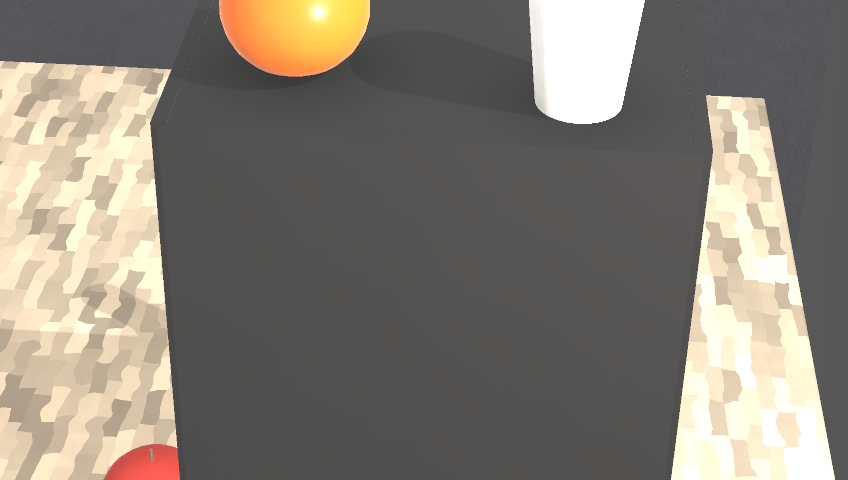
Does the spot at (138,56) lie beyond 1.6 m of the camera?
yes
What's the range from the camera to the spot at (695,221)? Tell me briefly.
0.889 m, roughly.
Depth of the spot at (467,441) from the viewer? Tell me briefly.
About 0.983 m from the camera.
